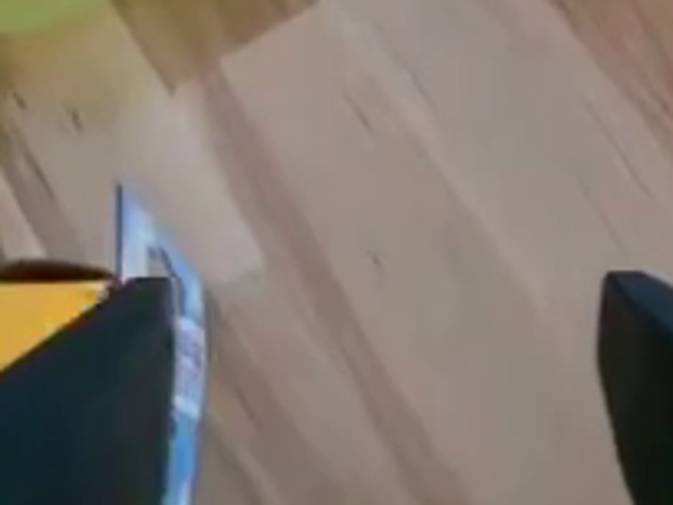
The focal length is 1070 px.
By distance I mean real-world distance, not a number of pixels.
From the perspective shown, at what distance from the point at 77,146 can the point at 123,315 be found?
0.171 m

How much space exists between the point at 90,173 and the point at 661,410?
7.25 inches

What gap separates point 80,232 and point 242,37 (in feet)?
0.199

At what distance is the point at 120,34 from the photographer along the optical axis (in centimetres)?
26.1

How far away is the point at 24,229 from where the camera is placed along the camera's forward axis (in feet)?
0.828

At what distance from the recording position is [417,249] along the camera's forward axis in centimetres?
24.2

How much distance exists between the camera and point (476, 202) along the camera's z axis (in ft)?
0.798

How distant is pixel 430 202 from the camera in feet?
0.802

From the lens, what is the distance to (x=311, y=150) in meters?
0.250

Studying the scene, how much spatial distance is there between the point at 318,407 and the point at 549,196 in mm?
69

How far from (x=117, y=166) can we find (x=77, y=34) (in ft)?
0.122

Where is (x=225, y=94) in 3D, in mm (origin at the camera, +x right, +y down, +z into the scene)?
(-27, -38, 255)

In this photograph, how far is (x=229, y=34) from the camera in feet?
0.847

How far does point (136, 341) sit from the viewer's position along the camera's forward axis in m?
0.089

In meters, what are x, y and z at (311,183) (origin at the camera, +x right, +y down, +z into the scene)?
(-0.006, -0.016, 0.248)

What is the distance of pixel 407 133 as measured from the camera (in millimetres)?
248

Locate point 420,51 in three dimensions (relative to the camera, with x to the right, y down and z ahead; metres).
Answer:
(0.020, -0.048, 0.252)

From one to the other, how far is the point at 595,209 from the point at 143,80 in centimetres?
11.0
